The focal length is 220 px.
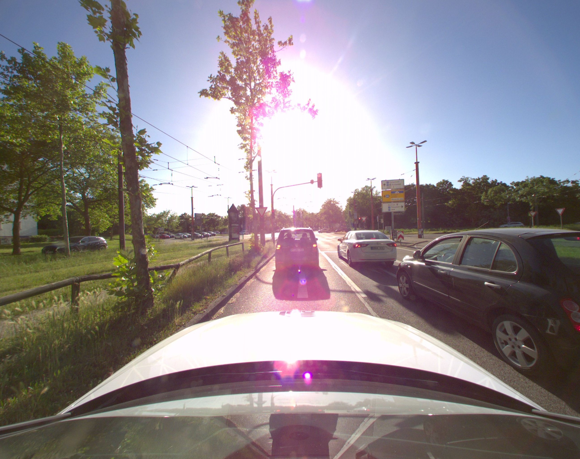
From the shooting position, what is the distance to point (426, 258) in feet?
13.4

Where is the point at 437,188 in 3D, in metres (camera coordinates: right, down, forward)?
(41.35, -11.28, 62.55)

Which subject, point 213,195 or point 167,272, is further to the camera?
point 213,195

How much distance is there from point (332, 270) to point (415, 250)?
4101mm

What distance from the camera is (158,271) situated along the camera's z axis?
3870 mm

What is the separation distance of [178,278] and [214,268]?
1.98 meters

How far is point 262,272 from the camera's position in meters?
7.77

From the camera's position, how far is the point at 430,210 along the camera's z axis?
201 feet

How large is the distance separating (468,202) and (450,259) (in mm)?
75017

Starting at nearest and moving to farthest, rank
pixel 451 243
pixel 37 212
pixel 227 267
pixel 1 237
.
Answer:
pixel 451 243, pixel 227 267, pixel 37 212, pixel 1 237

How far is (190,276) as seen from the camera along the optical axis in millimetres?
5082

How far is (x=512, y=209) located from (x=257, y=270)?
7567 centimetres

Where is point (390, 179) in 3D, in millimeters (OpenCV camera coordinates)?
(9905, -4959, 22342)

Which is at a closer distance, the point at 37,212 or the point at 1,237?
the point at 37,212

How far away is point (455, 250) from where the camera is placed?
337 centimetres

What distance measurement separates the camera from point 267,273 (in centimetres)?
777

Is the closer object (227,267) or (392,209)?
(227,267)

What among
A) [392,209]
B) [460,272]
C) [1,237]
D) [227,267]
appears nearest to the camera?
[460,272]

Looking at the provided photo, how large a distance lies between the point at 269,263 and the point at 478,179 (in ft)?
261

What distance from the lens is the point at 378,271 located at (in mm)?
7647

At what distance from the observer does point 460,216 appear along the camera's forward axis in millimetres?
61937

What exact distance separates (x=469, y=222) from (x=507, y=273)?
73.4 meters

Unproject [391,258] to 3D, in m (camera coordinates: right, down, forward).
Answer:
(3.66, 1.12, 8.13)
